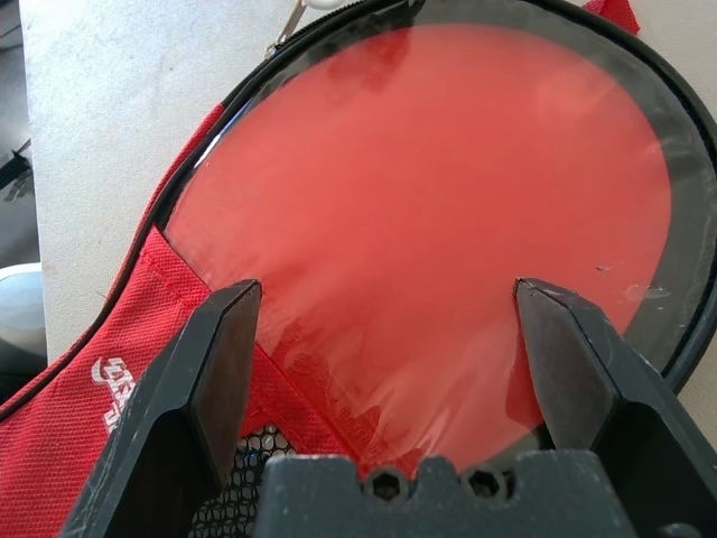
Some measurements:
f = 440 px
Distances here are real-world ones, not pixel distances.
**Question:** What distance is there between the spot at pixel (364, 206) and the spot at pixel (170, 215)?
**Answer:** 69 millimeters

**Question:** Is the spot at pixel (62, 308) further back in the scene than the spot at pixel (471, 247)? Answer yes or no.
**Answer:** Yes

**Question:** Where along the depth axis is the spot at pixel (514, 265), counting from the camera?
**Answer:** 134 millimeters

**Question:** The spot at pixel (199, 214) is how far from the camera?
**Answer:** 155 millimeters

**Question:** Need depth of the spot at pixel (575, 271) from the camera.
**Answer:** 130 millimeters

**Question:** the depth at the spot at pixel (364, 206)?
**Answer:** 148 millimeters

**Question:** Tell me the distance between the spot at pixel (471, 247) and the spot at pixel (199, 214).
**Answer:** 93 millimeters

**Question:** What's the z-distance of the spot at pixel (170, 215) from the camera?
**Answer:** 157 millimeters

